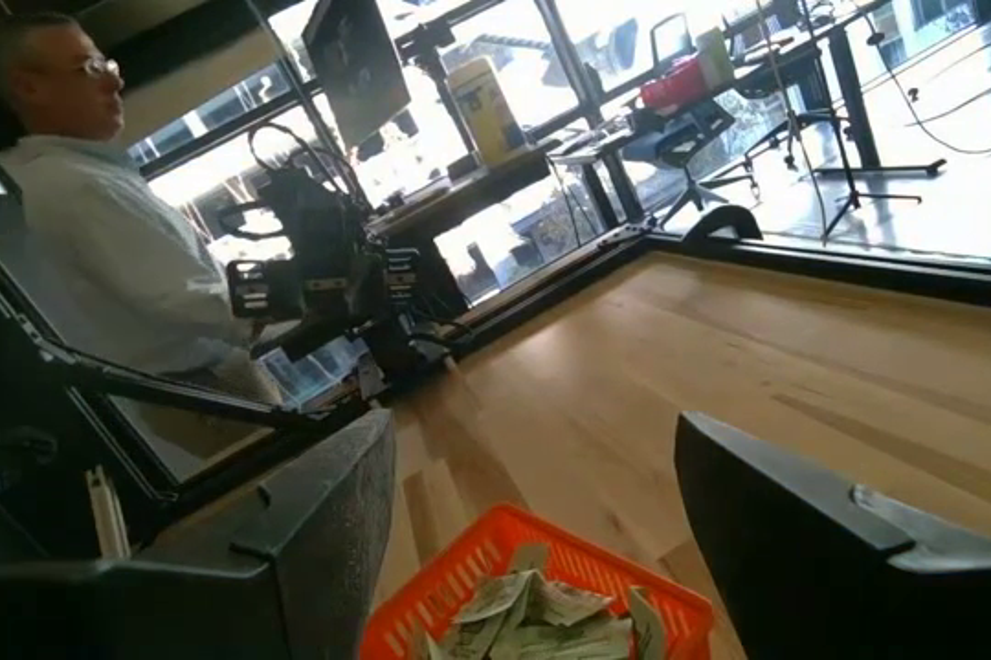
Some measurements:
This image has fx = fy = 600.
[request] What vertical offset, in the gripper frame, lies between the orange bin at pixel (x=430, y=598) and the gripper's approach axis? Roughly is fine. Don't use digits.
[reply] Nineteen centimetres down
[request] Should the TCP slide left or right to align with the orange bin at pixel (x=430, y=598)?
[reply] Left
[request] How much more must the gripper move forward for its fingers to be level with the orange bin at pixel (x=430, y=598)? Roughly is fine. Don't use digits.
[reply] Fifteen centimetres
